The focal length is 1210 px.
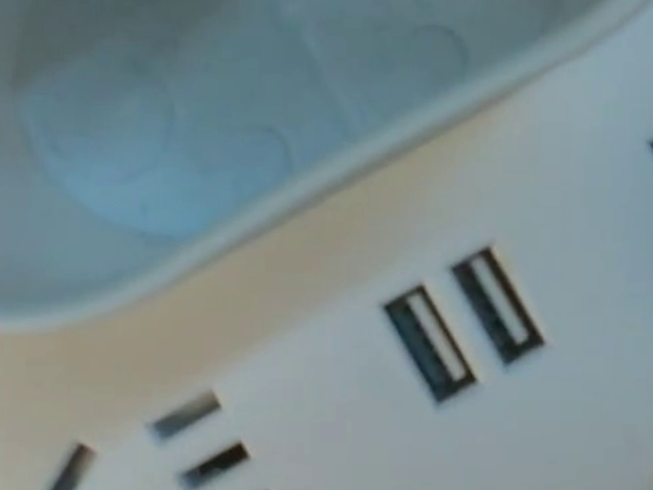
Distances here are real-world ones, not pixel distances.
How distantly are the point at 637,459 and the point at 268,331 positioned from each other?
0.134ft

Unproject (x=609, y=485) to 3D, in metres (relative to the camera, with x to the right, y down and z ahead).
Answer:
(0.030, 0.025, 0.126)

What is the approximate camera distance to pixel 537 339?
125mm

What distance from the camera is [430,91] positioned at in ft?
0.438

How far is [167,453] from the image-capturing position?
0.129 meters

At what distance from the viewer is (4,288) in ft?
0.278

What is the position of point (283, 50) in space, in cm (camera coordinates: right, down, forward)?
(-0.5, -2.2, 13.5)

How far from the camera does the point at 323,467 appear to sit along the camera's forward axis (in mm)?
128

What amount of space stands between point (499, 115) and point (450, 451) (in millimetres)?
35

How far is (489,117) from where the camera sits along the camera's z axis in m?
0.123

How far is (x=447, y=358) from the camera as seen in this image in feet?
0.414

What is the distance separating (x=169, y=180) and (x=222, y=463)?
1.24 inches

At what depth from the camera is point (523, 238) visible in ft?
0.408

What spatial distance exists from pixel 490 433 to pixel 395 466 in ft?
0.035

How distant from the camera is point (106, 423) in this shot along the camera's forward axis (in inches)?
5.06

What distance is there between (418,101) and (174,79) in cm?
2.7

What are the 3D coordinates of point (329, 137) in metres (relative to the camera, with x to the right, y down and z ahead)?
(0.000, -0.012, 0.134)
